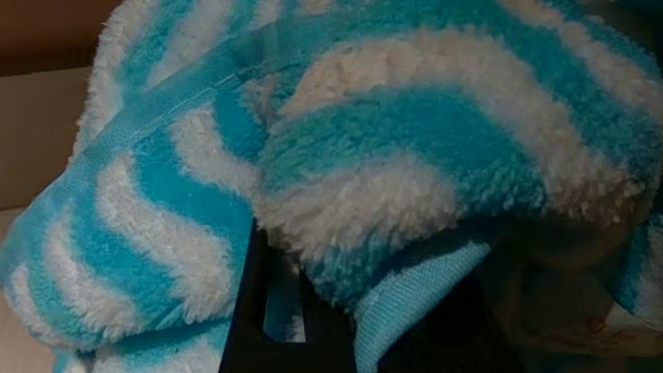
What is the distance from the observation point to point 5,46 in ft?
1.563

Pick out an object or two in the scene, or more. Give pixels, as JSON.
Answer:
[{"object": "cloth", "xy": [411, 108]}]

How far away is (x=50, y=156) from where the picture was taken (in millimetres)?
540

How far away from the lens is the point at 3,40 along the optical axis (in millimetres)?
471

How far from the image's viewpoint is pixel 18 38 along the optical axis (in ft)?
1.561

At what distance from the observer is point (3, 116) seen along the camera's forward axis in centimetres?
49.5
